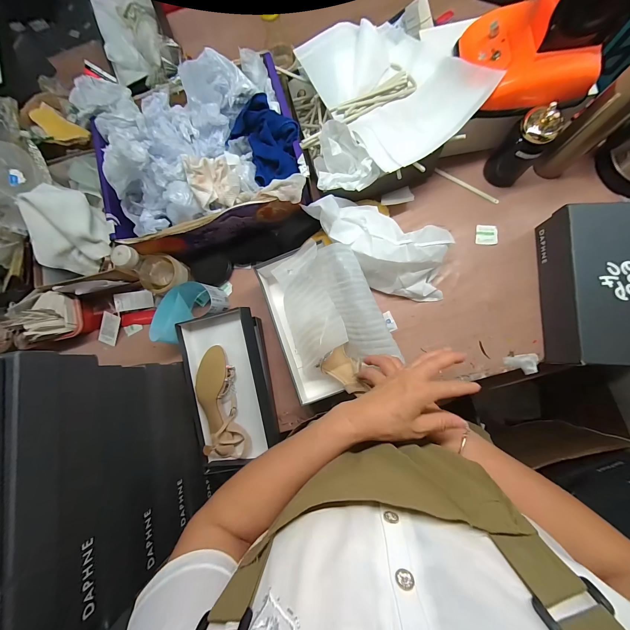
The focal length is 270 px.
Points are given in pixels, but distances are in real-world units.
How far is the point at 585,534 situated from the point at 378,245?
1.481 ft

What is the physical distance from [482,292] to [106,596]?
30.01 inches

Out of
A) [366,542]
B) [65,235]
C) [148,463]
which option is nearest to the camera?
[366,542]

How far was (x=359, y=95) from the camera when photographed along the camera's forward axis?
0.551 metres

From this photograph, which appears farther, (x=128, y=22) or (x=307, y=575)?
(x=128, y=22)

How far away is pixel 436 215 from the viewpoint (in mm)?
632

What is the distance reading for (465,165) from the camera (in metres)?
0.644

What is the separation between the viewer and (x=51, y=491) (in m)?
0.272

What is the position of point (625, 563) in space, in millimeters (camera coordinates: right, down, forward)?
(284, 228, 251)

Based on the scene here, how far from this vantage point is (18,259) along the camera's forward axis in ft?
1.961

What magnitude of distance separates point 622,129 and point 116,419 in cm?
102.1

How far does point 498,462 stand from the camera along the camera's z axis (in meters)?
0.323

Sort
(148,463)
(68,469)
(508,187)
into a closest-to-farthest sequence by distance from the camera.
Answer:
1. (68,469)
2. (148,463)
3. (508,187)

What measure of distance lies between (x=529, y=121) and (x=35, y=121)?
106.1 cm

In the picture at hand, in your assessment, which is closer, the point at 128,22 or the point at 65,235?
the point at 65,235

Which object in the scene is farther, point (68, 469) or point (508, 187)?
point (508, 187)

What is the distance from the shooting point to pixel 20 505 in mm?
249

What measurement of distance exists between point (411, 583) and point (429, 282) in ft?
1.709

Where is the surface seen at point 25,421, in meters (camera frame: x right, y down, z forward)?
(-0.281, 0.103, 0.266)

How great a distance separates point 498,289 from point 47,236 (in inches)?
36.49

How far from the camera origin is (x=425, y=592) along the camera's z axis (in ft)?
0.564

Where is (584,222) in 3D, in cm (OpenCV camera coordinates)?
(48.1, -16.5, 48.9)

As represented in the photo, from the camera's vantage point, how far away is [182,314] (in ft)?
1.933
